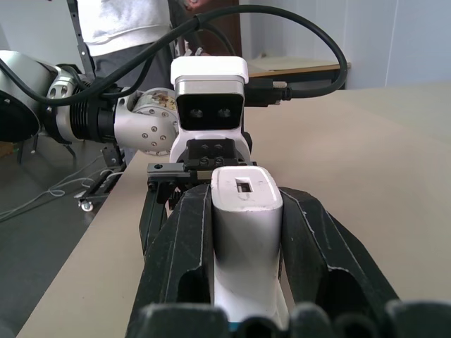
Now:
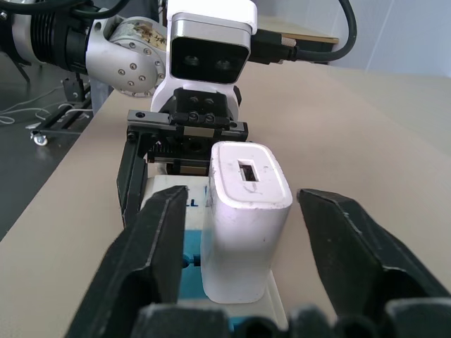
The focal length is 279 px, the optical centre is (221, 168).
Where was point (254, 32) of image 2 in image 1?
[246, 81]
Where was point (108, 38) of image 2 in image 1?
[132, 109]
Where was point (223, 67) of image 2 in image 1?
[224, 114]
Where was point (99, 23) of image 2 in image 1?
[122, 99]
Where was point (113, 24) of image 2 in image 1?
[135, 98]
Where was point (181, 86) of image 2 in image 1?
[193, 138]
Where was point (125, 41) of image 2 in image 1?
[146, 109]
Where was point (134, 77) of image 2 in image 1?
[156, 138]
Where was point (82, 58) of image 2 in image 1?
[111, 131]
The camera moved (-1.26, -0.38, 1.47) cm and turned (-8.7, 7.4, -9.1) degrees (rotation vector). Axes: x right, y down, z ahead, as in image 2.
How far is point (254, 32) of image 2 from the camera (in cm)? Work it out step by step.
Same point in image 1: (246, 81)
Lens distortion: small
Corrected for the turn = (246, 81) rotated by (8.7, -7.4, 9.1) degrees = (228, 35)
Shift in x = 228 − 254 = -26 px
Pixels from centre = 228 − 221 = 7 px
Depth = (focal length × move right − pixels from centre × move ahead) ÷ shift = (279 × (-1.26) − 7 × 1.47) ÷ (-26) = (-351.54 − 10.29) ÷ (-26) = -361.83 ÷ (-26) = 13.9 cm
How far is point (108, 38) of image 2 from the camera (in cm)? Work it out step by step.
Same point in image 1: (132, 109)
Lens distortion: small
Corrected for the turn = (132, 109) rotated by (8.7, -7.4, 9.1) degrees = (100, 41)
Shift in x = 100 − 108 = -8 px, too small to triangulate
Depth by eye ≈ 22.7 cm
